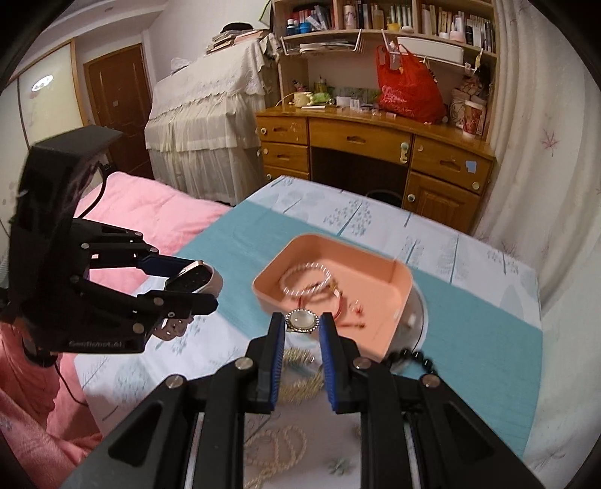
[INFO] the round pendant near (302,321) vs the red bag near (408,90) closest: The round pendant.
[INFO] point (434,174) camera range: 78.1 centimeters.
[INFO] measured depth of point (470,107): 62.2 centimeters.
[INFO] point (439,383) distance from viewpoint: 6.2 centimeters.
